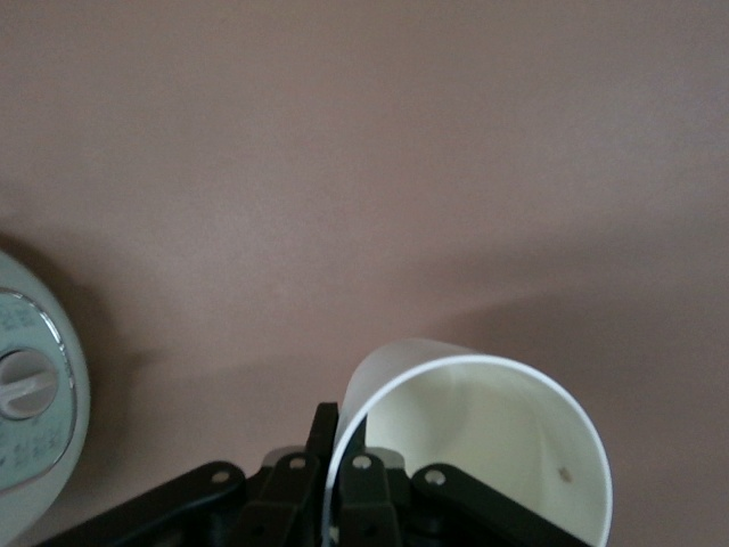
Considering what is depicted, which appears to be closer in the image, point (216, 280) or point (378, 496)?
point (378, 496)

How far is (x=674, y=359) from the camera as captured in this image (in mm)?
322

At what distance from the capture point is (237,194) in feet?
1.081

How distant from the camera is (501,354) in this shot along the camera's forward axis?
327 mm

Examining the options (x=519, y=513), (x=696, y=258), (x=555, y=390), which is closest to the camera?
(x=519, y=513)

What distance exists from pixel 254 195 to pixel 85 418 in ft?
0.657

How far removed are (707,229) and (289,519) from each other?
355mm

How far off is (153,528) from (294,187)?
263 mm

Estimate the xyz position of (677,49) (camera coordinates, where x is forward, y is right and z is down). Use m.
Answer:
(0.310, 0.219, -0.162)

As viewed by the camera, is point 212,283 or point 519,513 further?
point 212,283

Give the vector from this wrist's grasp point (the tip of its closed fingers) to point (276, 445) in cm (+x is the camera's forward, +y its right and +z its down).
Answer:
(17.4, -6.0, 6.6)

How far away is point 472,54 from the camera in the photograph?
31.7 cm

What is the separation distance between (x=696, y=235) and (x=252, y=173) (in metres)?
0.327

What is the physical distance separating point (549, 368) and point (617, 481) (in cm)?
10.1

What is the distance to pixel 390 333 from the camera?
33.0cm

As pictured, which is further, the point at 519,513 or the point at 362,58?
the point at 362,58

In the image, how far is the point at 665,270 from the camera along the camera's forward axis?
319mm

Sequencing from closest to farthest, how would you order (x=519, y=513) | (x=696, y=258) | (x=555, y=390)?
(x=519, y=513), (x=555, y=390), (x=696, y=258)

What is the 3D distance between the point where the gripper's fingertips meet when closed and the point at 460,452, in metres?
0.075

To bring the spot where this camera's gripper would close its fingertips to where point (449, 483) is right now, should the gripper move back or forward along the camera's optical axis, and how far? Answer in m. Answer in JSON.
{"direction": "back", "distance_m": 0.055}

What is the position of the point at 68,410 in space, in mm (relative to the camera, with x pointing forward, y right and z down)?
(287, -196, 87)

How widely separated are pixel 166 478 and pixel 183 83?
0.303m

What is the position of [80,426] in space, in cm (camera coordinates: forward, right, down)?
(30.4, -20.0, 10.3)

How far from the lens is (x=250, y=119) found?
32.6 cm

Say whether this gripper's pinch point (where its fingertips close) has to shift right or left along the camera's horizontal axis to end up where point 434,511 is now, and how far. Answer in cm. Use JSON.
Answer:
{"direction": "right", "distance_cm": 2.6}

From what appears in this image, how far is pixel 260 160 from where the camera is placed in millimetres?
327

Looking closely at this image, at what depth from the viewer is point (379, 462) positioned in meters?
0.121
